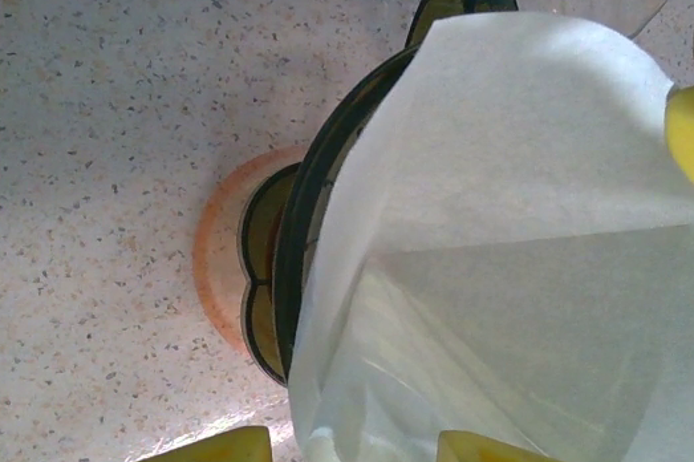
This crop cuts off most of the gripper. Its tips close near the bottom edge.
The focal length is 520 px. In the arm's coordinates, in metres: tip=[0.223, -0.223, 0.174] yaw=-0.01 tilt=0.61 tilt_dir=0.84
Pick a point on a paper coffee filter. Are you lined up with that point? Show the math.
Paper coffee filter: pixel (519, 282)
Spot straight below the gripper: (257, 371)
Offset right in the picture ≈ 0.061 m
Offset up in the picture ≈ 0.028 m
Picture right, in the arm's axes = (cos(yaw), sin(yaw)) = (cos(-0.01), sin(-0.01)) = (1.000, -0.010)
Picture up, in the arm's axes = (-sin(yaw), cos(yaw)) = (0.010, 1.000)
Move = offset right × picture right + offset up × picture up = 0.061 × (1.000, -0.010) + 0.028 × (0.010, 1.000) = (0.061, 0.027) m
Goal = tip + move = (0.223, -0.223) + (0.061, 0.027) = (0.284, -0.196) m
Length of the move = √(0.061² + 0.027²) = 0.067 m
Lined up (within 0.02 m)? 0.067 ≥ 0.02, so no
